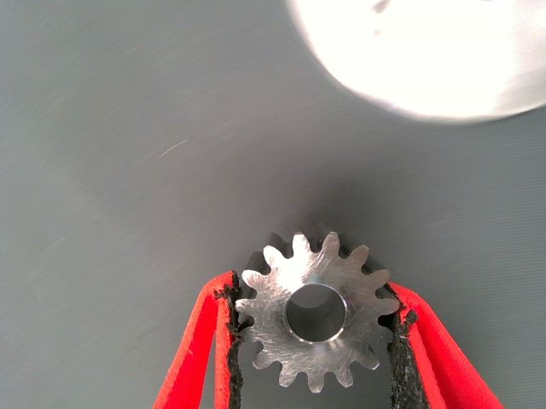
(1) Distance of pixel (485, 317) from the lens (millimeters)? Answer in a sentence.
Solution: Measured from the camera, pixel (485, 317) is 133 mm away.
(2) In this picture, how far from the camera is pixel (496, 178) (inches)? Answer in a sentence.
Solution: In this image, the depth of pixel (496, 178) is roughly 5.2 in.
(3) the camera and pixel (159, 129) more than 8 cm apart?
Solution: yes
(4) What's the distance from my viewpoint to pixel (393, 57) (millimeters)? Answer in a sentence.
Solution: The depth of pixel (393, 57) is 127 mm.
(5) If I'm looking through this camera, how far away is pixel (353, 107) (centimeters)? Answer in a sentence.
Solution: Pixel (353, 107) appears at a camera distance of 13.0 cm.
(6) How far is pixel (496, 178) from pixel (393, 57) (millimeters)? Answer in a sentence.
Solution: The real-world distance between pixel (496, 178) and pixel (393, 57) is approximately 63 mm.
